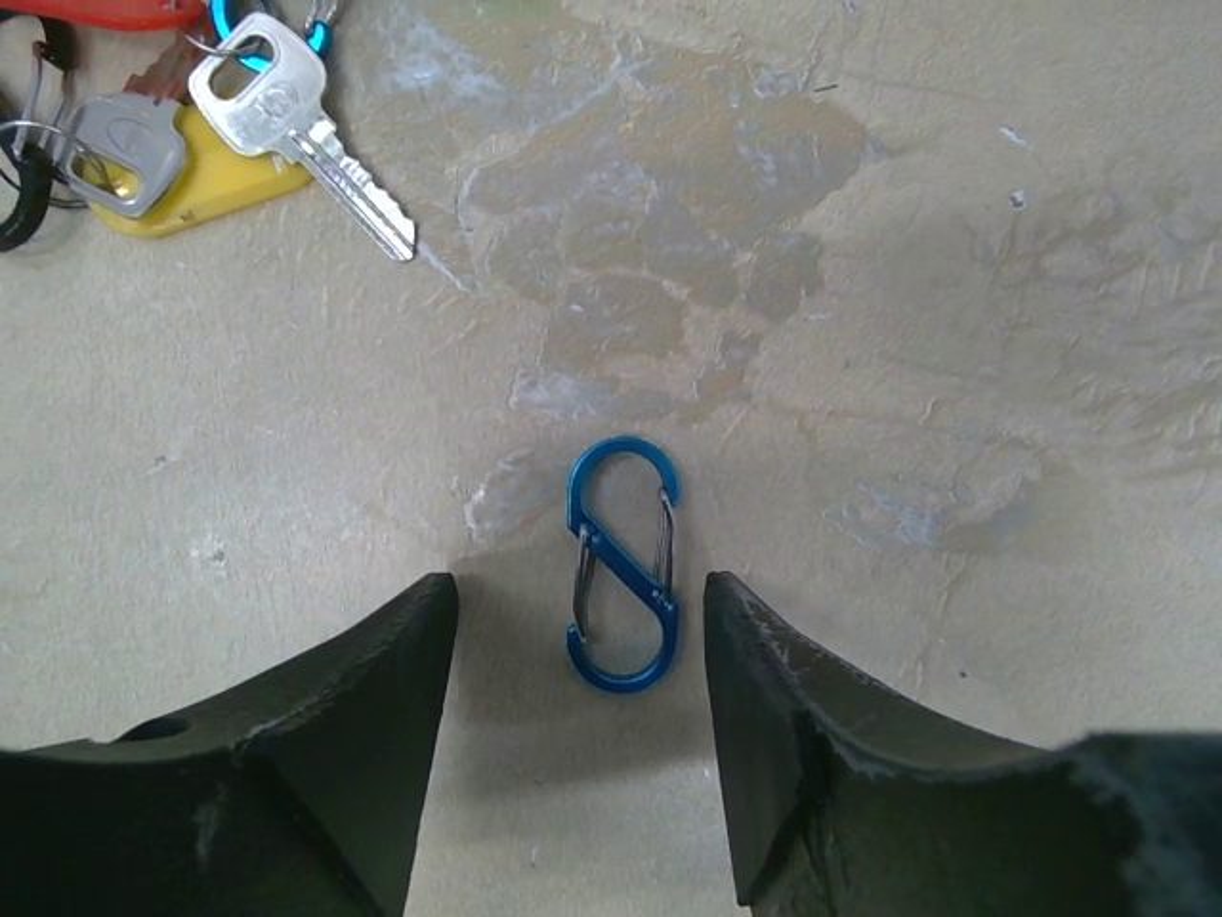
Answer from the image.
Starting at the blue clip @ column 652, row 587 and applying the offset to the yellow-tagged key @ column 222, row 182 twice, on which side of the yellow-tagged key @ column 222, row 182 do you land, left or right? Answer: left
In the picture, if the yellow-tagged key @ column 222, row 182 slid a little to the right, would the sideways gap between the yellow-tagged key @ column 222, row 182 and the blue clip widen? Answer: no
